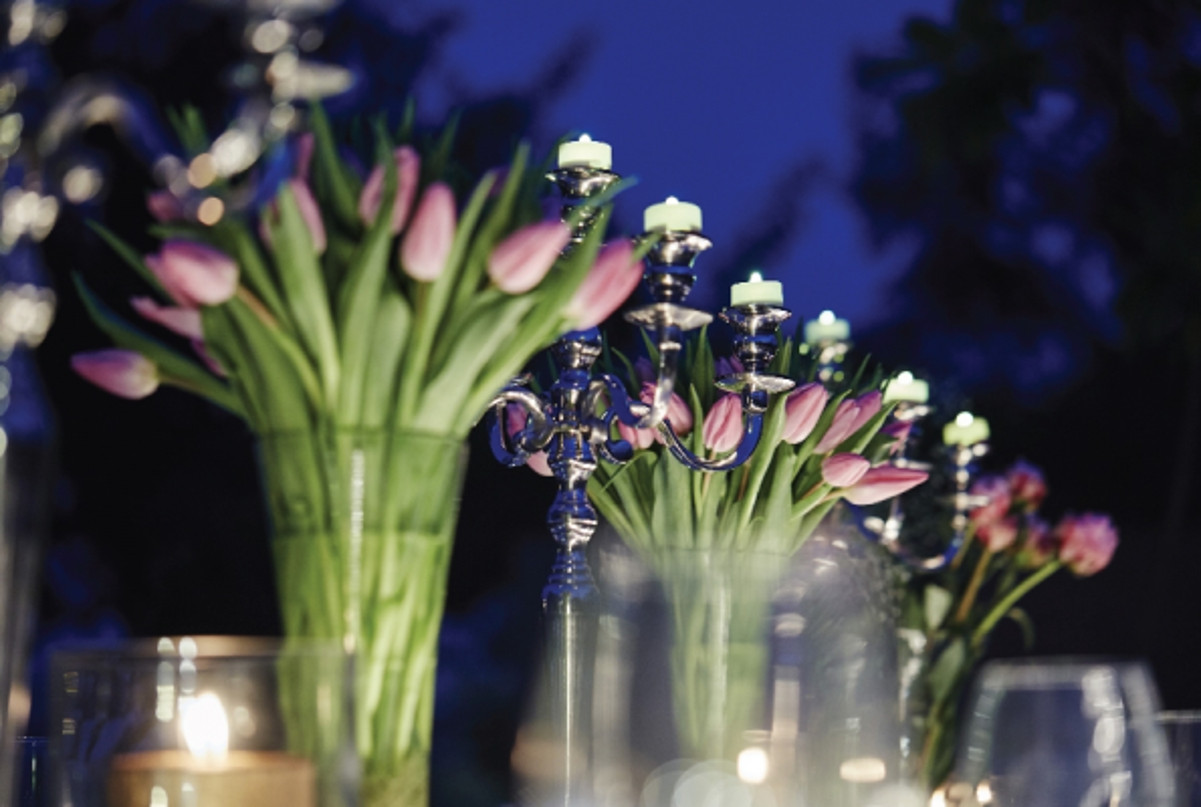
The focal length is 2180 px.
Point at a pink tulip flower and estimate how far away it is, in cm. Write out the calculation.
Position in the image: (430, 235)
Endpoints: (418, 279), (443, 182)
Apparent size = sqrt((443 - 418)^2 + (279 - 182)^2) = 100 px
True size: about 5.4 cm
Depth = focal length * true size / apparent size = 2180 * 5.4 / 100 = 117.7 cm
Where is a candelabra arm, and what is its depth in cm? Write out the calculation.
Position in the image: (527, 434)
Endpoints: (513, 467), (521, 388)
Apparent size = sqrt((521 - 513)^2 + (467 - 388)^2) = 79 px
True size: about 5.6 cm
Depth = focal length * true size / apparent size = 2180 * 5.6 / 79 = 154.5 cm
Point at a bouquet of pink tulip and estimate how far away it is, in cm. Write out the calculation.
Position in the image: (737, 519)
Endpoints: (685, 753), (790, 341)
Apparent size = sqrt((790 - 685)^2 + (753 - 341)^2) = 425 px
True size: about 29.6 cm
Depth = focal length * true size / apparent size = 2180 * 29.6 / 425 = 151.8 cm
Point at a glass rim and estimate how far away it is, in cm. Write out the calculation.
Position in the image: (196, 650)
Endpoints: (53, 650), (342, 648)
Apparent size = sqrt((342 - 53)^2 + (650 - 648)^2) = 289 px
True size: about 13.0 cm
Depth = focal length * true size / apparent size = 2180 * 13.0 / 289 = 98.1 cm
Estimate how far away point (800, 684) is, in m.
0.983
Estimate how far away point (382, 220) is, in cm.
117.6
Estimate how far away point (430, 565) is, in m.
1.211
